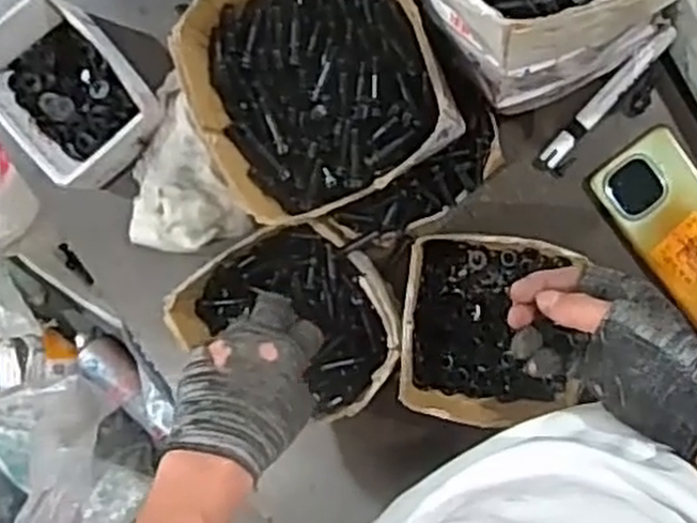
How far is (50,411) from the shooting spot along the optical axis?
131.1cm

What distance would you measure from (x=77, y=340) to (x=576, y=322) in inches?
41.81

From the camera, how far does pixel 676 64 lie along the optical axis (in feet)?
2.118

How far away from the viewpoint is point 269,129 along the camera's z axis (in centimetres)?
56.8

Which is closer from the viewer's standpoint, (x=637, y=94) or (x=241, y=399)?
(x=241, y=399)

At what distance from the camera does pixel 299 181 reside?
56.8 centimetres

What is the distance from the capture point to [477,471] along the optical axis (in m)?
0.490

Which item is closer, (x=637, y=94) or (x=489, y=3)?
(x=489, y=3)

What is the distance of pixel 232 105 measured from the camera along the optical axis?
581mm

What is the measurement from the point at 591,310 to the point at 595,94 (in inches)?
9.08

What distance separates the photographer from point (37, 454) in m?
1.269

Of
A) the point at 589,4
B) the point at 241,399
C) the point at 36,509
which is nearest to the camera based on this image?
the point at 589,4

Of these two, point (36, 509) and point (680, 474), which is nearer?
point (680, 474)

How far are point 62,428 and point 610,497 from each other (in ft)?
3.256

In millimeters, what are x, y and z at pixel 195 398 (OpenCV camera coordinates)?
(-99, 92, 569)

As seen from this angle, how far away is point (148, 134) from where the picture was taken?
672 mm

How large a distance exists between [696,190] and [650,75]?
99 mm

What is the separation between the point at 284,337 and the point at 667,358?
0.262m

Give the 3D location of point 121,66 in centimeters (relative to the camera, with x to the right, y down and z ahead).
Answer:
(-16.1, -14.1, 66.1)

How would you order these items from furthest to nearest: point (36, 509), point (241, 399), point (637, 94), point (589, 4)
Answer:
point (36, 509) > point (637, 94) > point (241, 399) > point (589, 4)

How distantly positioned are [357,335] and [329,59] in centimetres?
21.6

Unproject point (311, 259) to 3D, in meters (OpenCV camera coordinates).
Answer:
(-0.025, -0.001, 0.647)

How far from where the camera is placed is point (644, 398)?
46.2cm
